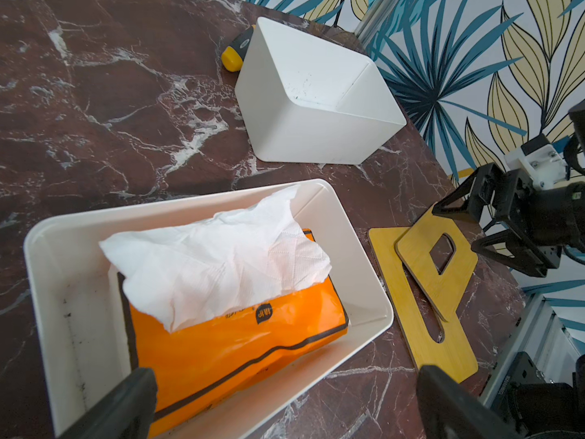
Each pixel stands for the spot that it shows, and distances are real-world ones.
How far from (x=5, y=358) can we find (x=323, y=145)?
0.35 meters

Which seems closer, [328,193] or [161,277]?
[161,277]

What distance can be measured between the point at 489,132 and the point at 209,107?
0.60 meters

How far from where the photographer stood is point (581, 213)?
0.26 metres

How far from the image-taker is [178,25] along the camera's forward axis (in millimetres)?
390

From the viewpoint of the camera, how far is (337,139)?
365mm

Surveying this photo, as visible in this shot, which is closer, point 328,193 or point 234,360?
point 234,360

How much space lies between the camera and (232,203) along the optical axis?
203 mm

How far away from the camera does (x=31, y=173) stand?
219mm

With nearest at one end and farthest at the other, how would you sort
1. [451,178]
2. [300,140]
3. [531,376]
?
[300,140]
[531,376]
[451,178]

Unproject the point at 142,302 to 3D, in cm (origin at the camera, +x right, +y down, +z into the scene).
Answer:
(-7.7, 4.0, 13.8)

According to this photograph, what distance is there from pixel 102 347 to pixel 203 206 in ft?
0.40

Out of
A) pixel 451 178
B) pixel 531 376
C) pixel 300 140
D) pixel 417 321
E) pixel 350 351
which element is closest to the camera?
pixel 350 351

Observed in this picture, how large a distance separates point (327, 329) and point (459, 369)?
0.917ft

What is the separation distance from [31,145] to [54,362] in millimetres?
197

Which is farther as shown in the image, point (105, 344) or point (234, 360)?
point (105, 344)

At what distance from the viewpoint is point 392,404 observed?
0.30 meters

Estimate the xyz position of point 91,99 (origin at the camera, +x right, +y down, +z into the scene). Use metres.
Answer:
(-0.204, -0.113, 0.273)

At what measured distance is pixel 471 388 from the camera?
36.8cm

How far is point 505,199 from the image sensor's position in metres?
0.30

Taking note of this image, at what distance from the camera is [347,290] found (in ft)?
0.83

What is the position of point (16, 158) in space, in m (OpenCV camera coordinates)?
(-0.226, -0.047, 0.218)

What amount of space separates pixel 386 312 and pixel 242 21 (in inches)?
19.61
